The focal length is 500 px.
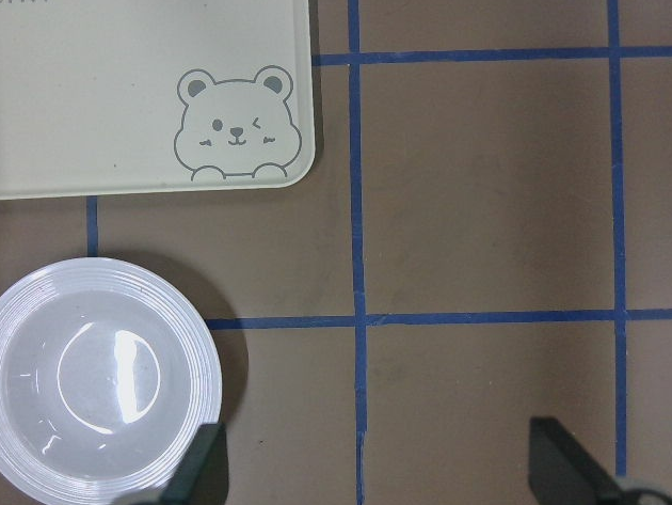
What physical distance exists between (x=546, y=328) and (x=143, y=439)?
0.379 meters

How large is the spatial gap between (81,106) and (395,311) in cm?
34.1

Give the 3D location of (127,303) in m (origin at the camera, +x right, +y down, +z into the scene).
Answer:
(-0.182, 0.045, 0.434)

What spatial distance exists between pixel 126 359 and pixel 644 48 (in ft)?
1.800

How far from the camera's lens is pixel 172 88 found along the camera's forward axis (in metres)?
0.450

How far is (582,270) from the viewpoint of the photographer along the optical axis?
0.450 m

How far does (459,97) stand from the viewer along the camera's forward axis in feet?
1.474

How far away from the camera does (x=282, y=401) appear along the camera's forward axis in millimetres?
457

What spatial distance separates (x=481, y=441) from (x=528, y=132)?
28.4 centimetres

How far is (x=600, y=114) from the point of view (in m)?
0.447

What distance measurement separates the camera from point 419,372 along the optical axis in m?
0.454

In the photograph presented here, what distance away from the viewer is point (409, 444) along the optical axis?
0.455 meters

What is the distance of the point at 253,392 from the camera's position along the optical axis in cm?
45.7

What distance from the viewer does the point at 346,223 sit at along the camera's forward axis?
453mm

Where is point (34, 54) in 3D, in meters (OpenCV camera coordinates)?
(-0.275, -0.180, 0.451)

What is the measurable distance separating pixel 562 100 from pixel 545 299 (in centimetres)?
18.1

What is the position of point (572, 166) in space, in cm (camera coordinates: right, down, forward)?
(21.4, -7.8, 44.9)

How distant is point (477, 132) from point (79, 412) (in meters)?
0.443
